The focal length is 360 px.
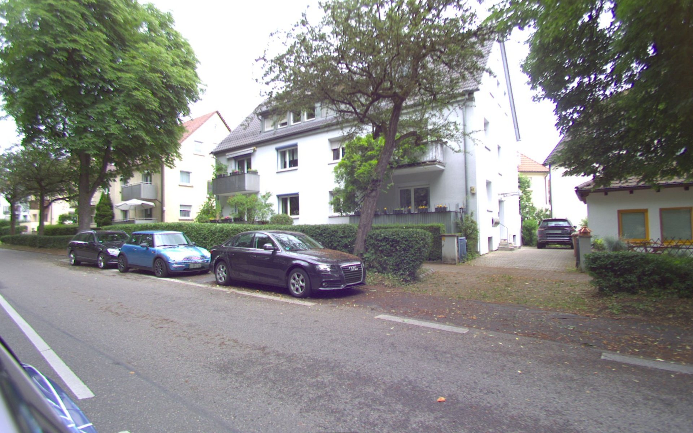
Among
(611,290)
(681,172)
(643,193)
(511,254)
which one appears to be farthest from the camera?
(511,254)

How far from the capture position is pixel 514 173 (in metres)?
22.6

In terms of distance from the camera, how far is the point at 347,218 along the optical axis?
62.7 feet

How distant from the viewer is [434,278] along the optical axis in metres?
9.82

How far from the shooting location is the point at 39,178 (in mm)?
25484

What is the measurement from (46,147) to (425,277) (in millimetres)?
27478

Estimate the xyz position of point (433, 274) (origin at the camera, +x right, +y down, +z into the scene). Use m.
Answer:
(2.62, 1.64, 10.23)

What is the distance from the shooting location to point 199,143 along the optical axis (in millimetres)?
33009

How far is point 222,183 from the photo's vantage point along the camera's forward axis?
23.5m

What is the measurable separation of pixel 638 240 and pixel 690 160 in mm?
3357

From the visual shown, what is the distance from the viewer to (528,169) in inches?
1504

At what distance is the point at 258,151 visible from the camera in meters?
23.2

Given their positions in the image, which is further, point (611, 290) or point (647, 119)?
point (647, 119)

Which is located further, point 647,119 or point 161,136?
point 161,136

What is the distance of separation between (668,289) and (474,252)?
8027 mm

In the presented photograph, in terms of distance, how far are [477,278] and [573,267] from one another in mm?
4013

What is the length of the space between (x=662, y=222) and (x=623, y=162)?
6.10 meters

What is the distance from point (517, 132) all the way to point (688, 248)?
1564 cm

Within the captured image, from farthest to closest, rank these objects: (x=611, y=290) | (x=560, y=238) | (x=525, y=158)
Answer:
(x=525, y=158)
(x=560, y=238)
(x=611, y=290)

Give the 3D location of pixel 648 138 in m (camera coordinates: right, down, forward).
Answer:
(6.85, -1.66, 8.02)

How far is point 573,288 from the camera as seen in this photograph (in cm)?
797

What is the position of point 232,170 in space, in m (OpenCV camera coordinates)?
(-7.46, -3.00, 24.74)
